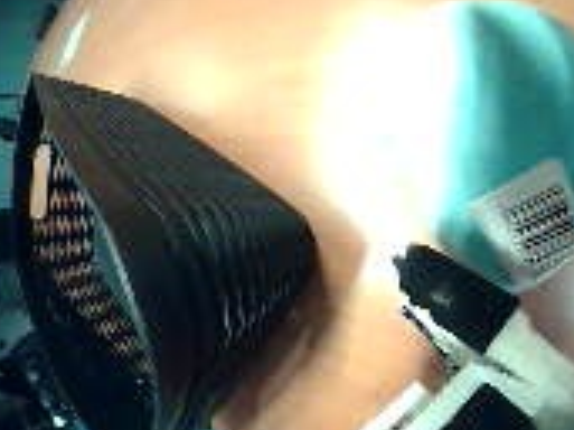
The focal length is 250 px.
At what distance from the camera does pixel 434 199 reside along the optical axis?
0.458 ft

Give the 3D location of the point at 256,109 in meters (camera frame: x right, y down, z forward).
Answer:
(-0.025, -0.085, 0.200)

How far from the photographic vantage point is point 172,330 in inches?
2.34

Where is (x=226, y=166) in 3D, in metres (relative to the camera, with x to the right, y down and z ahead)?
(-0.044, -0.036, 0.186)

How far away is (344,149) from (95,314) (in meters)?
0.388

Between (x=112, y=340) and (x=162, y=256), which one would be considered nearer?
(x=162, y=256)

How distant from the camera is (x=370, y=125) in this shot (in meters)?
0.158

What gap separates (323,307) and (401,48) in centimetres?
19.2

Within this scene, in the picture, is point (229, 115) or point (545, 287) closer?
point (545, 287)

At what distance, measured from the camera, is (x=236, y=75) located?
210 millimetres

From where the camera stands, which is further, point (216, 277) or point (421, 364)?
point (421, 364)

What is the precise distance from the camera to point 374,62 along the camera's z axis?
0.154 m

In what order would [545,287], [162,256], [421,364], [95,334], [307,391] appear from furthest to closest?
1. [95,334]
2. [307,391]
3. [421,364]
4. [545,287]
5. [162,256]

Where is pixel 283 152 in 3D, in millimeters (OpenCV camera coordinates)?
(-3, -47, 190)

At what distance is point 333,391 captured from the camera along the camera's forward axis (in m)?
0.175

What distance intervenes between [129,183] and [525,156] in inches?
7.81

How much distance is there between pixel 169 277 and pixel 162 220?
2.0 cm

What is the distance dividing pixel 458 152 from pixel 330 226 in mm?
96

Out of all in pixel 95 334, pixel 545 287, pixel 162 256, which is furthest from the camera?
pixel 95 334

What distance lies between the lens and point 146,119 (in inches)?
7.68

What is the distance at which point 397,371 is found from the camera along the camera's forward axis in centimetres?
14.9

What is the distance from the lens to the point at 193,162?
14.8 centimetres
